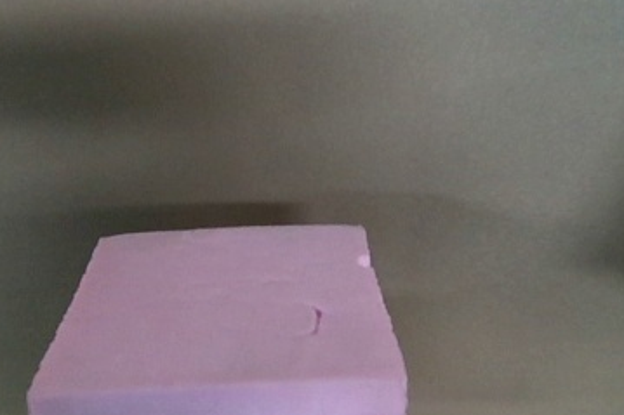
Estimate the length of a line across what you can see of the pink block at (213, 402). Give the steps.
True span ≈ 6.0 cm
Edges: (28, 402), (405, 402)
Span in pixels = 405 − 28 = 377 px
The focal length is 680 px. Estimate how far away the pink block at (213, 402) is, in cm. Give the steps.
Distance = focal length × true span / span in pixels = 680 × 6.0 / 377 = 10.8 cm
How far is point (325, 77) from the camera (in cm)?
18.6
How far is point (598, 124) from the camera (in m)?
0.180
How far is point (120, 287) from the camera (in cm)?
13.4
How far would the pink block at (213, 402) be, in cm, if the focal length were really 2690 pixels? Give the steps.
Distance = focal length × true span / span in pixels = 2690 × 6.0 / 377 = 42.8 cm
